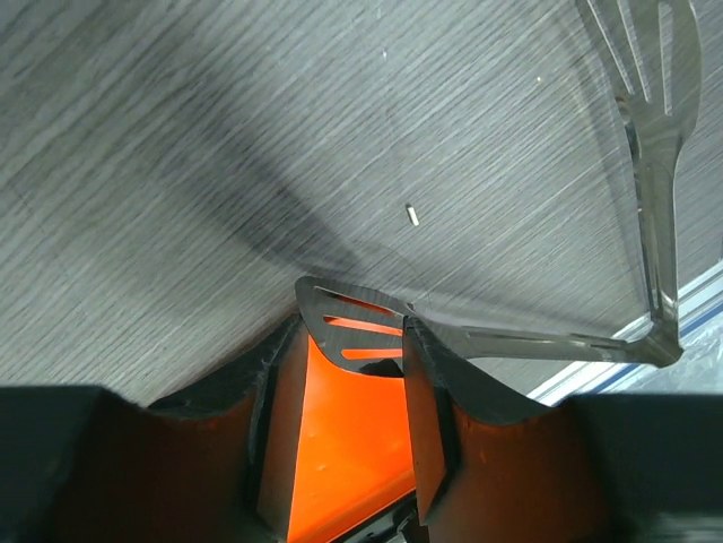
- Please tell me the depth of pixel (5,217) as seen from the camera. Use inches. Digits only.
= 4.4
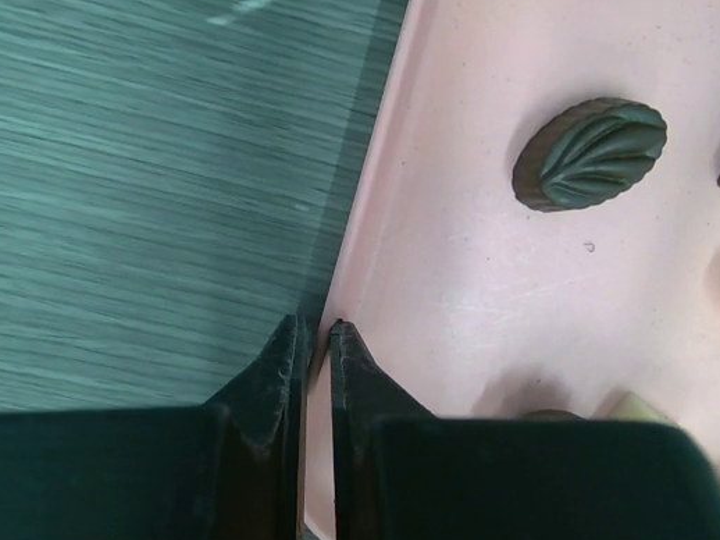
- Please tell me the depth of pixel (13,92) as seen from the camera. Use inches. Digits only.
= 5.2
